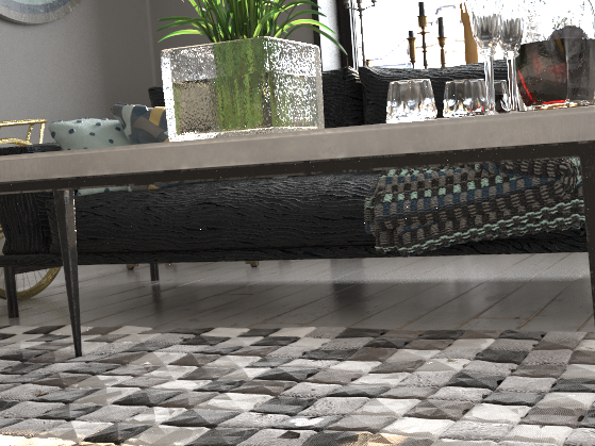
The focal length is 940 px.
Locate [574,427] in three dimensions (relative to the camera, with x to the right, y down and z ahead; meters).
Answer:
(0.44, 0.33, 1.47)

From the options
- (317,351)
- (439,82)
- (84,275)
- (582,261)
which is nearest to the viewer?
(317,351)

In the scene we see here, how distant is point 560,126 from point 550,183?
4.06 ft

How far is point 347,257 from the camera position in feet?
8.99

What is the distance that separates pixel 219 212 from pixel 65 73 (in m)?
1.82

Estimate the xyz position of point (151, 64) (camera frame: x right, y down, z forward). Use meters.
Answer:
(-0.75, -0.82, 4.93)

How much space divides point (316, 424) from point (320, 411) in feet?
0.34

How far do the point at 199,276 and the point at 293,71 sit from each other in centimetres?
248

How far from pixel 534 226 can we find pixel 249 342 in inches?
30.8

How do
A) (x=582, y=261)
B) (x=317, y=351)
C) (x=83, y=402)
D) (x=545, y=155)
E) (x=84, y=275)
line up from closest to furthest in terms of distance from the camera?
(x=545, y=155) → (x=83, y=402) → (x=317, y=351) → (x=582, y=261) → (x=84, y=275)

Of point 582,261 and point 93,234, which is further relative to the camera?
point 582,261

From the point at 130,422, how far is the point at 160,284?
2.19 m

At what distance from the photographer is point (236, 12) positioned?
5.74 ft

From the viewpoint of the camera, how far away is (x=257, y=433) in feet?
5.13

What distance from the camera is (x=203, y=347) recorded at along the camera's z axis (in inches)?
93.6

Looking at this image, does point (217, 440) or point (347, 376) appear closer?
point (217, 440)

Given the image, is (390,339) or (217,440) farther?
(390,339)

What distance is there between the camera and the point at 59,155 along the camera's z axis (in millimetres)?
1495

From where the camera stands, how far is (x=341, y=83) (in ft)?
10.9

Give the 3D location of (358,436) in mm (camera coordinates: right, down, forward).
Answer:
(97, 339, 1490)

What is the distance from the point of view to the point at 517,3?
60.4 inches

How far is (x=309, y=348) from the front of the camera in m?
2.26

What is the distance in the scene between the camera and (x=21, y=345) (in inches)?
102
